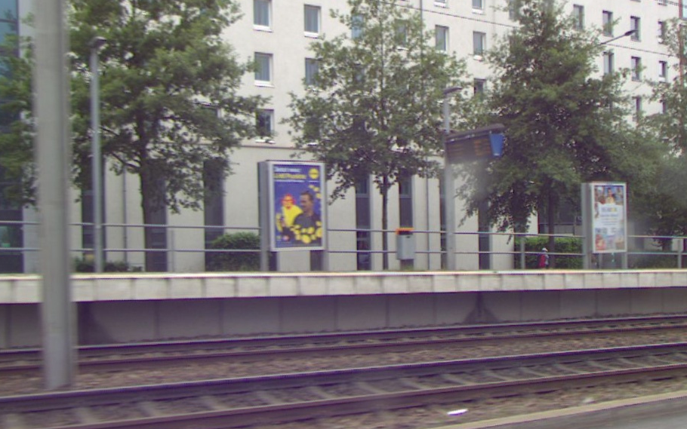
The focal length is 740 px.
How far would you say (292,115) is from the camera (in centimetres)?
3080

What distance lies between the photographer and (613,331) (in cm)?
1389

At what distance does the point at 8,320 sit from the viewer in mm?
11622

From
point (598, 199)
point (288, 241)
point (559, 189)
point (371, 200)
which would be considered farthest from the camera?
point (371, 200)

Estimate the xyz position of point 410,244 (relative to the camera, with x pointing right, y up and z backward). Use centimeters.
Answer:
(154, -68, -1742)

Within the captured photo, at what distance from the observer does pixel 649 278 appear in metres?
18.1

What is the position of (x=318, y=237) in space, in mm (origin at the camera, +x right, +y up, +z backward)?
(-562, -506, -16324)

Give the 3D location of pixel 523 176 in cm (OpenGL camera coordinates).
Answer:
(783, 156, -3266)

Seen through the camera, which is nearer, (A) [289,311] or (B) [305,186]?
(A) [289,311]

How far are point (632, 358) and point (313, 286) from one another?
218 inches

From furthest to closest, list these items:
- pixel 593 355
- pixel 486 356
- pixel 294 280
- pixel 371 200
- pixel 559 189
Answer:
pixel 371 200 → pixel 559 189 → pixel 294 280 → pixel 593 355 → pixel 486 356

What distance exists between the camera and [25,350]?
10454 millimetres

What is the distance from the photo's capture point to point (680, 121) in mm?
40539

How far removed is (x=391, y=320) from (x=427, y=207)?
89.2 ft

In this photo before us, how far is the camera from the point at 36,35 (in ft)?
26.8

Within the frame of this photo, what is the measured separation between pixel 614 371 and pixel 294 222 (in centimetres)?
837

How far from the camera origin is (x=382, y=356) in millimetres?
10480

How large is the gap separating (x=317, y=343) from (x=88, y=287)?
12.2 feet

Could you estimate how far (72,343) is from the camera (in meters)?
8.33

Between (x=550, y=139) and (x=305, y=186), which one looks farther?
(x=550, y=139)

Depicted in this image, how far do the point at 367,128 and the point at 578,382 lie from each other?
84.2 feet

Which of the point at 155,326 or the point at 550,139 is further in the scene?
the point at 550,139

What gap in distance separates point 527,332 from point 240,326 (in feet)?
17.0
